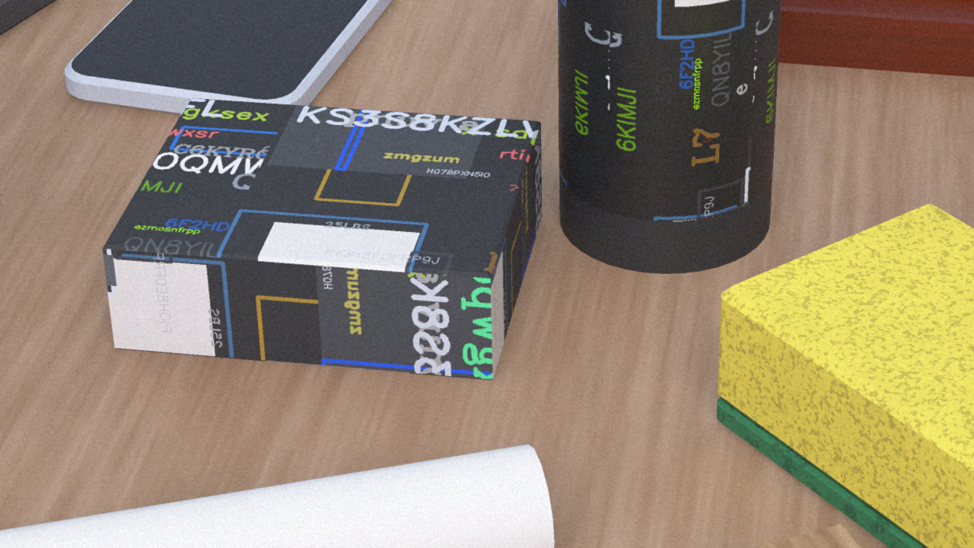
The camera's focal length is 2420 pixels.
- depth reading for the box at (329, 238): 21.7 inches
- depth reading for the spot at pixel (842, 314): 20.0 inches
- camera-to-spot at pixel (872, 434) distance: 19.2 inches
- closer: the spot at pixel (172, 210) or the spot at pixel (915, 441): the spot at pixel (915, 441)
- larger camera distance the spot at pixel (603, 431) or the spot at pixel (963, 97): the spot at pixel (963, 97)
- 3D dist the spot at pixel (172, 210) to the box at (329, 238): 1.6 inches
